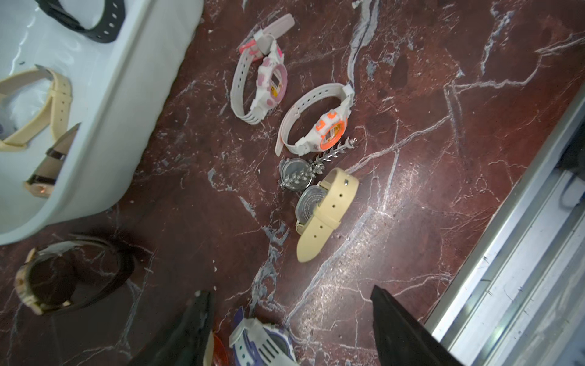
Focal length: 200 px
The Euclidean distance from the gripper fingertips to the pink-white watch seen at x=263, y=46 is 6.9 inches.
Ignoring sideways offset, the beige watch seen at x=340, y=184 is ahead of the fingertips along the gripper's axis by 1.7 inches.
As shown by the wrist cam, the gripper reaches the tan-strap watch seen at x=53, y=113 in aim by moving up.
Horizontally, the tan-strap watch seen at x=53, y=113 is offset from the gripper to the left.
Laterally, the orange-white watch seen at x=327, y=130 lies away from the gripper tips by 1.0 inches right.
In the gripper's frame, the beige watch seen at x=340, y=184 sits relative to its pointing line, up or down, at 1.3 inches up.
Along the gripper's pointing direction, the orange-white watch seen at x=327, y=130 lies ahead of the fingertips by 3.4 inches.
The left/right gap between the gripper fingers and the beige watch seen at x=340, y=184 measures 1.1 inches right.
